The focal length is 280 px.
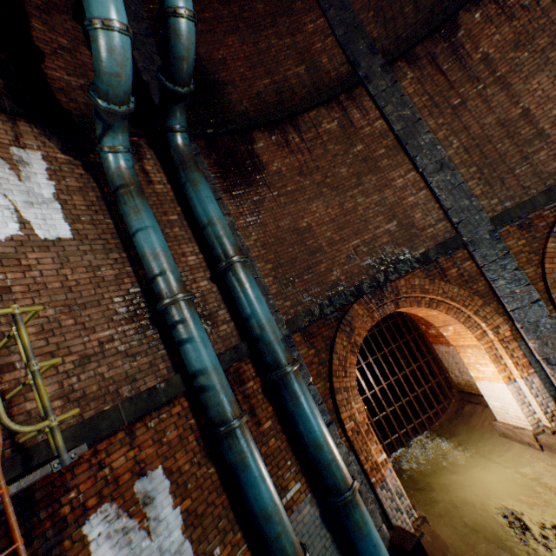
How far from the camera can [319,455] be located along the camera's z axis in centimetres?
452

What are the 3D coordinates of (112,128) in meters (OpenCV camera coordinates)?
(-2.55, -2.31, 4.28)

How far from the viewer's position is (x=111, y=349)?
3840 millimetres

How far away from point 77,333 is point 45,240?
1.41m

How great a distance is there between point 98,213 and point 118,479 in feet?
12.6

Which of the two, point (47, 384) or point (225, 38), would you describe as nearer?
point (47, 384)

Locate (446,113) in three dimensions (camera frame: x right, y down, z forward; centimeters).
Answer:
(417, -409, 690)

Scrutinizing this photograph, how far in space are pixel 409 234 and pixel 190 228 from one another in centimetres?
518

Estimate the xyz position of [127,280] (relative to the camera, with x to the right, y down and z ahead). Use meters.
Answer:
(-2.41, 0.03, 4.44)

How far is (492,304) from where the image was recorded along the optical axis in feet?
21.3

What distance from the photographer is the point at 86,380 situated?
3467mm

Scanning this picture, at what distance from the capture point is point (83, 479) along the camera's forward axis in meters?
3.03

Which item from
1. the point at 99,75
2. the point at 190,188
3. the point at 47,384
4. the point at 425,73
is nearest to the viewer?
the point at 47,384

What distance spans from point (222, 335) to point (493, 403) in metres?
6.88

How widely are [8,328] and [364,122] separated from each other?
8255 mm

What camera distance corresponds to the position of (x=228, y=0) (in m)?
7.25

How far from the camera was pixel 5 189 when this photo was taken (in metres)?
3.79

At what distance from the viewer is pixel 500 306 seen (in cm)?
645

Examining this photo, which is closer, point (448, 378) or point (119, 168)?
point (119, 168)

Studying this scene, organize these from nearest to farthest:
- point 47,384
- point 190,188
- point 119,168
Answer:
point 47,384, point 119,168, point 190,188

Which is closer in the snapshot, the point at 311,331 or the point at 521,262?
the point at 311,331

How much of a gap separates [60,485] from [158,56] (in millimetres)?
8304

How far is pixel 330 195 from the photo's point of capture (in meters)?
7.04
